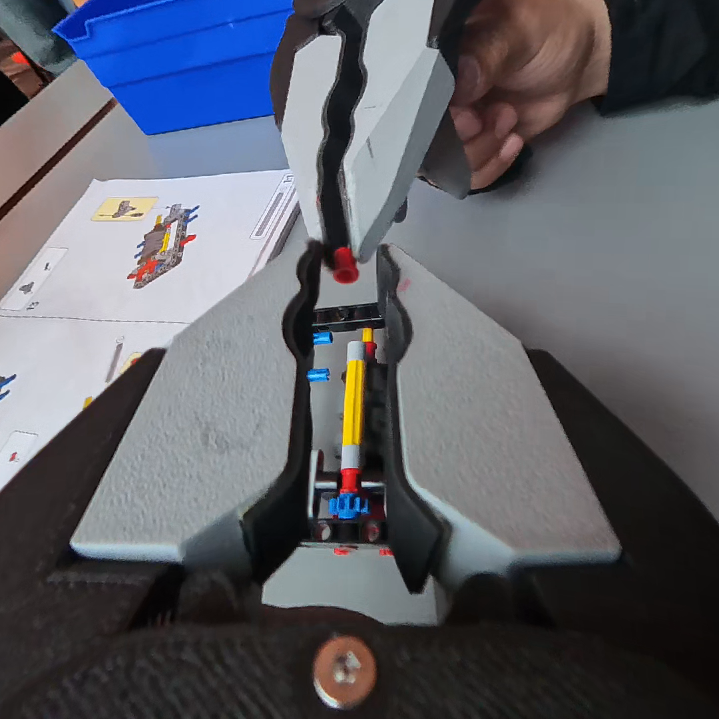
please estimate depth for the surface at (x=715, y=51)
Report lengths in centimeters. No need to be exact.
25 centimeters.

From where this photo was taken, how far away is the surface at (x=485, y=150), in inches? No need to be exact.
9 inches.

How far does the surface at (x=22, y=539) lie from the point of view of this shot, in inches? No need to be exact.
3 inches.

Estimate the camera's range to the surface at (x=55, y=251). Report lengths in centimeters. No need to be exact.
37 centimeters.

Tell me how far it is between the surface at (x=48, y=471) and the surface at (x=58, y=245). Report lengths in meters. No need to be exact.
0.35 meters.

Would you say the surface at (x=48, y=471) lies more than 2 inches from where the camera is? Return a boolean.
True

